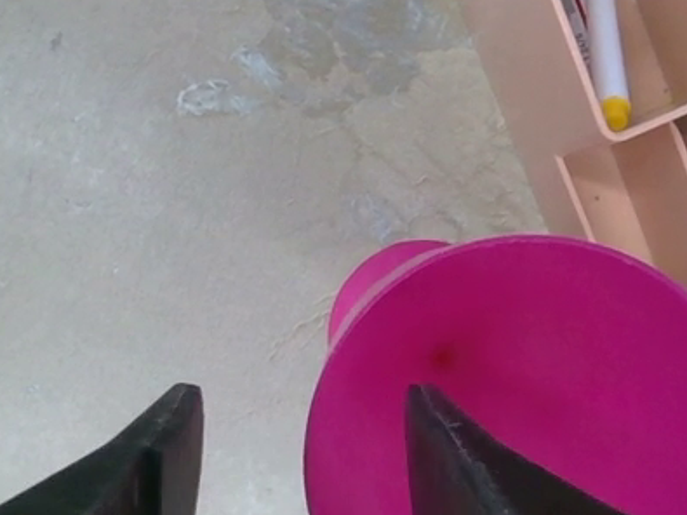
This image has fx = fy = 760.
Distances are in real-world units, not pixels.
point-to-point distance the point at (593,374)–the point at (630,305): 0.02 metres
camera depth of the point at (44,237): 0.29 metres
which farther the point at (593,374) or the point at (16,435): the point at (16,435)
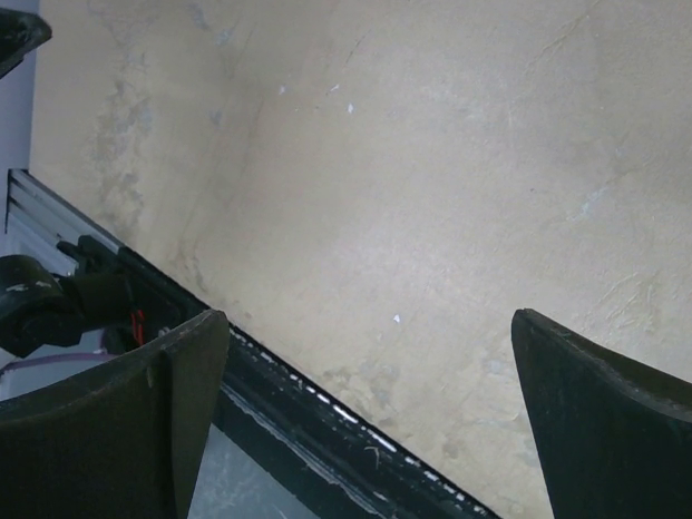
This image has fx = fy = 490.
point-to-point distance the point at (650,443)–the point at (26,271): 0.52 metres
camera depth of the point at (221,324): 0.15 metres
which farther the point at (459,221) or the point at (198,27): the point at (198,27)
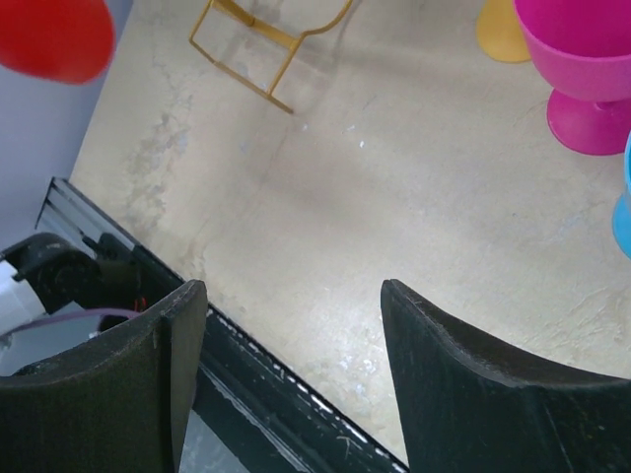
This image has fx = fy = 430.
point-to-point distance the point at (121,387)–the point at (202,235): 0.45 metres
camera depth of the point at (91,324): 0.60 metres
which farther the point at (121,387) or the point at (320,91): the point at (320,91)
